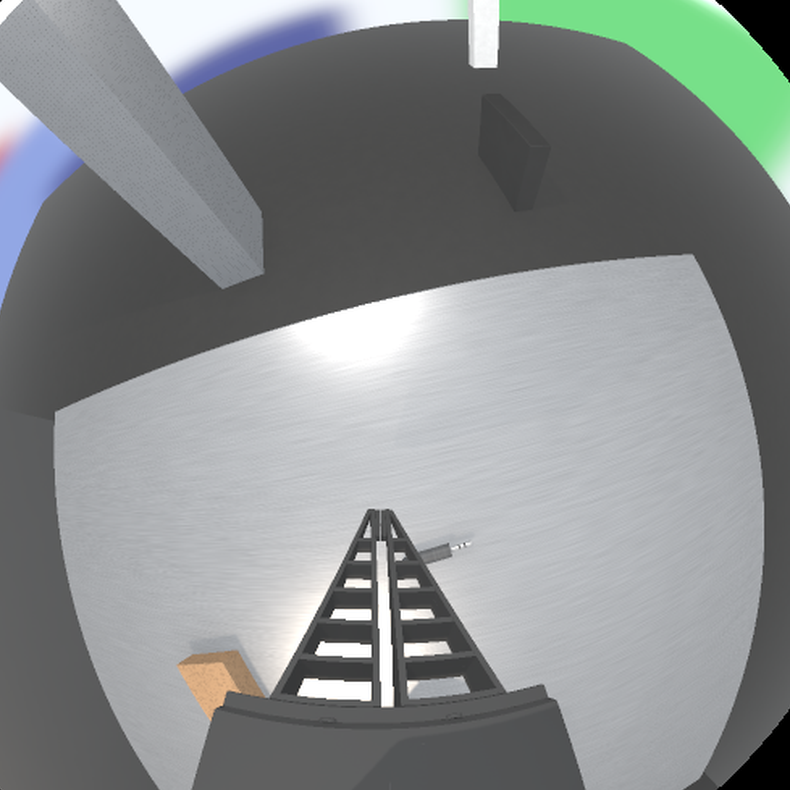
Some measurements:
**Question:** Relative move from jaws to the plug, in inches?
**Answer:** right 1.5, then down 1.5, then forward 0.3

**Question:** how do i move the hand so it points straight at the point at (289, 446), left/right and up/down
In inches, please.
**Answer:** left 2.4, then up 0.2

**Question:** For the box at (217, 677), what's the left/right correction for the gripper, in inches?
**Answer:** left 4.7

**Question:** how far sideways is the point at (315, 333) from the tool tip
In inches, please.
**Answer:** left 1.8

